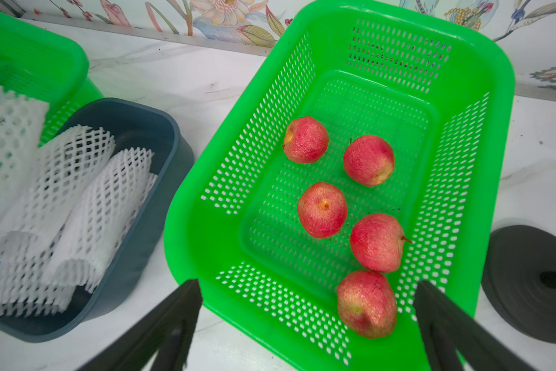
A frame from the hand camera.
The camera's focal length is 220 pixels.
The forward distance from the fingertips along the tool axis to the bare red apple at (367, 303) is 72 mm.
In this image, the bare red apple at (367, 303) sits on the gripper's right.
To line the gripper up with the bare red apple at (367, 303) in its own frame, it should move 56 mm to the right and 108 mm down.
